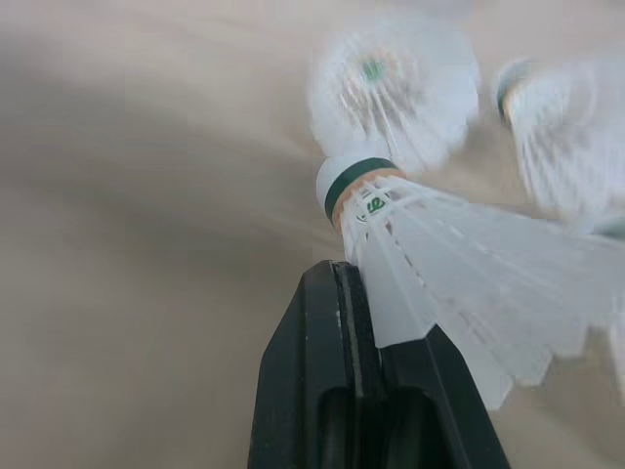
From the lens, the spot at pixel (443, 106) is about 164 millimetres away.
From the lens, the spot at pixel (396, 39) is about 179 millimetres away.
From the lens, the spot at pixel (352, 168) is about 108 millimetres away.
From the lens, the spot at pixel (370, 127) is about 164 millimetres away.
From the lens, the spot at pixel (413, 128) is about 166 millimetres away.
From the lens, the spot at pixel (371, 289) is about 75 millimetres away.
